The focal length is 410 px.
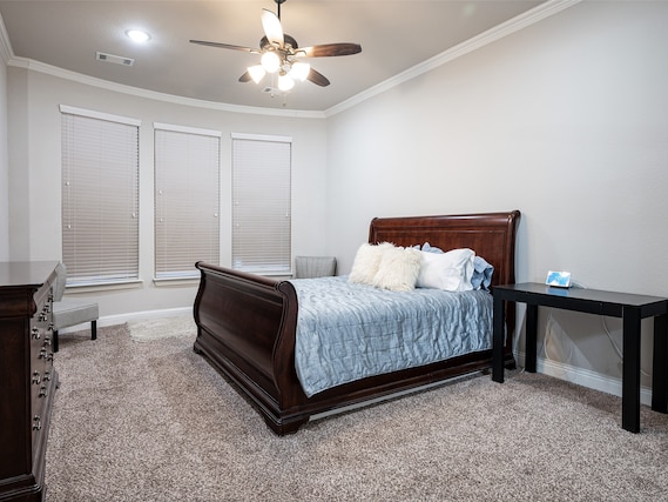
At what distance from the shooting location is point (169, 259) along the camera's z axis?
5.31m

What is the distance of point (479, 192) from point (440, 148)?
0.66 m

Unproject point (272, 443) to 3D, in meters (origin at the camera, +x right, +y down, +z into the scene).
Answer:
(-0.32, 1.02, 2.19)

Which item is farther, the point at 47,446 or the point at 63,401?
the point at 63,401

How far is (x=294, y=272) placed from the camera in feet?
19.7

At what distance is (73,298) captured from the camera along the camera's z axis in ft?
15.3

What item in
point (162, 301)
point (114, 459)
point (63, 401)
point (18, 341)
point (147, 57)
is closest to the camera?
point (18, 341)

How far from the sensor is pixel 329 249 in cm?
598

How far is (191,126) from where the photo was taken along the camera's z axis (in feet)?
17.7

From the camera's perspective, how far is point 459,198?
12.7ft

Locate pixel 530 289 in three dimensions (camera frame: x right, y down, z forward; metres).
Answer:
(1.37, 0.27, 2.84)

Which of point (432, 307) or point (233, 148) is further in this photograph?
point (233, 148)

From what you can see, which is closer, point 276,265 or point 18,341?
point 18,341

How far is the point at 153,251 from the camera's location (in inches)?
204

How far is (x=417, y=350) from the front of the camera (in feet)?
9.20

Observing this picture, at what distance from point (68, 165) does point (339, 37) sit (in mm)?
3279

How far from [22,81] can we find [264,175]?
2760 mm

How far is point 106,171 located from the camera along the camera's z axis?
4865 millimetres

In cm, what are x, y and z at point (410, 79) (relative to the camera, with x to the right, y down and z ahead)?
(82, -184, 439)

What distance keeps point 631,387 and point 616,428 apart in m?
0.26

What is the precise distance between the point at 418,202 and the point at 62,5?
345cm

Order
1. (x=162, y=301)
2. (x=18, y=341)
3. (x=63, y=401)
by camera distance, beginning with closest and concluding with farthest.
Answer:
1. (x=18, y=341)
2. (x=63, y=401)
3. (x=162, y=301)

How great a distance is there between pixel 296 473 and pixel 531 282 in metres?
2.34
